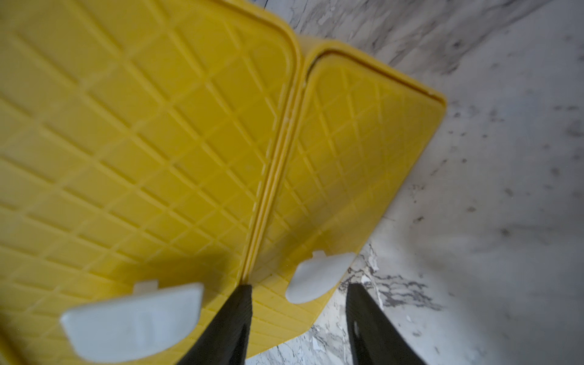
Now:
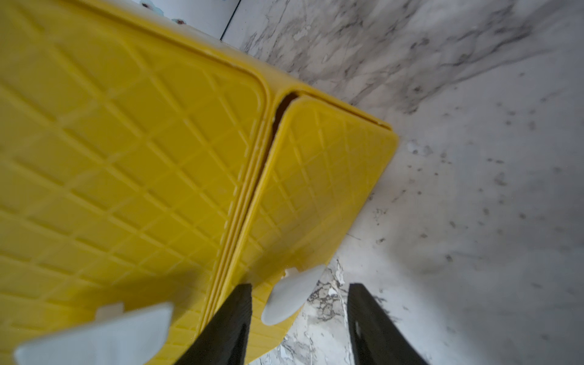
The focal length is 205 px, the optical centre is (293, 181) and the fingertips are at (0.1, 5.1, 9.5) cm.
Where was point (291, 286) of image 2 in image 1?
[317, 269]
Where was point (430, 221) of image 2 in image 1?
[478, 191]
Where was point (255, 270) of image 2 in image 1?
[281, 248]
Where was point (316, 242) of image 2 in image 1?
[345, 224]
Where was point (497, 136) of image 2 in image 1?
[566, 78]
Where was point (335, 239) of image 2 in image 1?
[366, 223]
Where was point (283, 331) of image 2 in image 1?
[313, 317]
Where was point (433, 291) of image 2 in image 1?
[485, 273]
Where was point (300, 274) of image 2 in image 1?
[328, 258]
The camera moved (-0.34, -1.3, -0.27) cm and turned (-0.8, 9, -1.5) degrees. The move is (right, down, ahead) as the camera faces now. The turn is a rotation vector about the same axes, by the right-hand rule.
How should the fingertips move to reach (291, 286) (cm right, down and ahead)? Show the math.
Match in image 1: (317, 269)
Lens distortion: small
Corrected for the turn = (317, 269) rotated by (0.8, -9, 1.5) degrees = (282, 265)
Parallax in y = 265 − 286 = -21 px
Pixels from centre = 265 − 181 = 84 px
Depth = (focal length × move down − pixels from centre × move ahead) / parallax = (205 × (-1.3) − 84 × (-0.27)) / (-21) = (-266.5 − (-22.68)) / (-21) = -243.82 / (-21) = 11.6 cm
Right of the camera ≈ -0.1 cm
Down from the camera ≈ 5.6 cm
Offset = (right, down, depth) − fingertips = (-0.1, 5.6, 11.6) − (0.1, 5.1, 9.5) = (-0.2, 0.5, 2.1) cm
Between the fingers? no
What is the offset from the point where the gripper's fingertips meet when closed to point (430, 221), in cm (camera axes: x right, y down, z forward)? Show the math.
Match in image 1: (478, 191)
Lens distortion: small, but non-square pixels can throw off triangulation
Depth by eye ≈ 9.6 cm
Right of the camera ≈ 6.4 cm
Down from the camera ≈ 1.7 cm
Offset = (right, down, depth) − fingertips = (6.4, 1.7, 9.6) − (0.1, 5.1, 9.5) = (6.3, -3.4, 0.1) cm
Between the fingers? no
